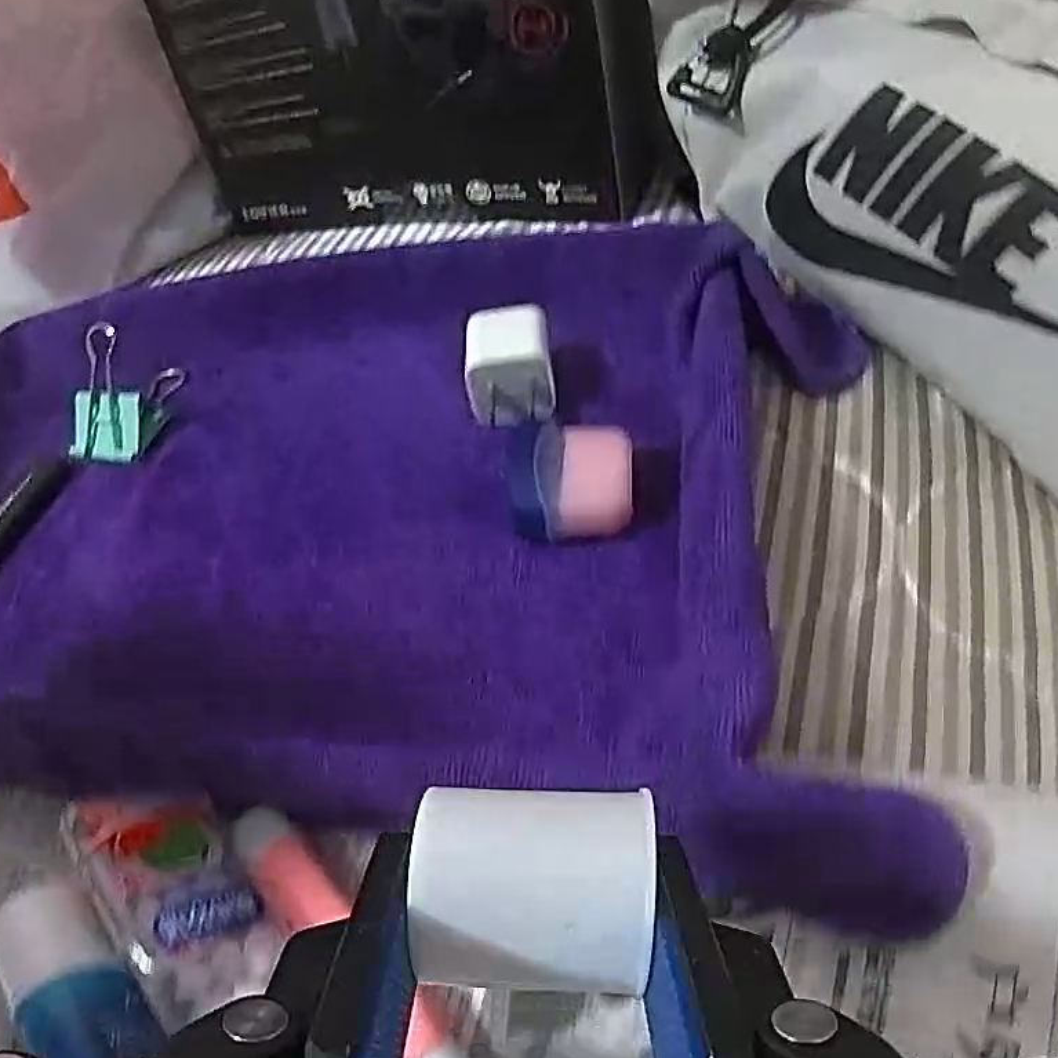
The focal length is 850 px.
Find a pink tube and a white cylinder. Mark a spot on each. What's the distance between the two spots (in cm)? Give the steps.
Pink tube: pixel (277, 861), depth ≈ 19.1 cm
White cylinder: pixel (523, 886), depth ≈ 10.3 cm
Gap across the image ≈ 6.3 cm
Depth gap = 19.1 - 10.3 = 8.8 cm
Total distance = sqrt(gap across the image^2 + depth gap^2) = sqrt(6.3^2 + 8.8^2) = 10.8 cm
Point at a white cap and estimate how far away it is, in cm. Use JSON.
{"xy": [47, 935], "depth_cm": 16.6}
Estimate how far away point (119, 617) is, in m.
0.25
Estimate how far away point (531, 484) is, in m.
0.23
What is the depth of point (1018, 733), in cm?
18.9
